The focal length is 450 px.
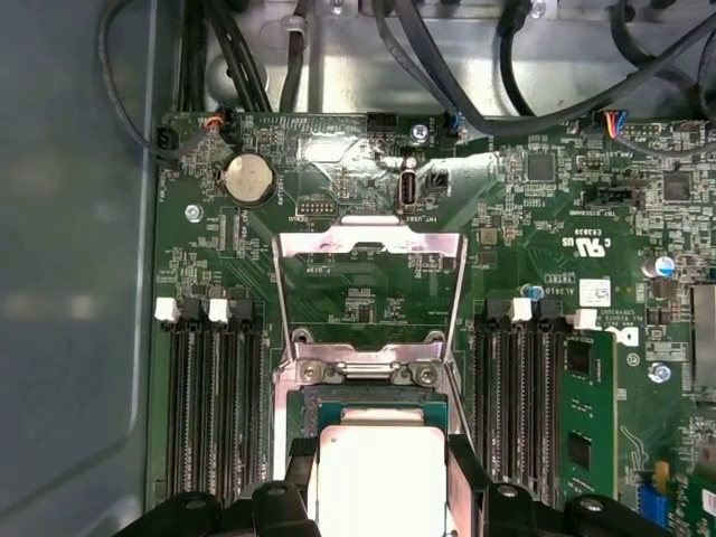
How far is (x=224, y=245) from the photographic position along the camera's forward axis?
0.186 meters

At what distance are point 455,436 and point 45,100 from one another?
161 millimetres

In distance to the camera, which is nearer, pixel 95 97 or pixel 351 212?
pixel 95 97

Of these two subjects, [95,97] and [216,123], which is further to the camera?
[216,123]

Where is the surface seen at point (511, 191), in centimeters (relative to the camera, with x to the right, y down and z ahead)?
(6.6, -3.4, 18.7)

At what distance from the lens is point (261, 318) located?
184 millimetres

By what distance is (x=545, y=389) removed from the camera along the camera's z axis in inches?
6.98

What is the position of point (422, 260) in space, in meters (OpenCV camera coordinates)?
(0.028, -0.005, 0.185)

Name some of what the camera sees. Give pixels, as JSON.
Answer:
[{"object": "cpu cover", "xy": [368, 238]}]

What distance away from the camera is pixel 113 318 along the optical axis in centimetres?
16.1

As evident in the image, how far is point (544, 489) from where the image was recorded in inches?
6.92

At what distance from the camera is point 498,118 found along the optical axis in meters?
0.189

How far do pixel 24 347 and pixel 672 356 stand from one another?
23.0 cm

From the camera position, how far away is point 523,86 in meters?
0.203

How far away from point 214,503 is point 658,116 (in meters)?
0.234

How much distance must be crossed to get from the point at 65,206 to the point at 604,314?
0.662ft

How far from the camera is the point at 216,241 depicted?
0.186 metres
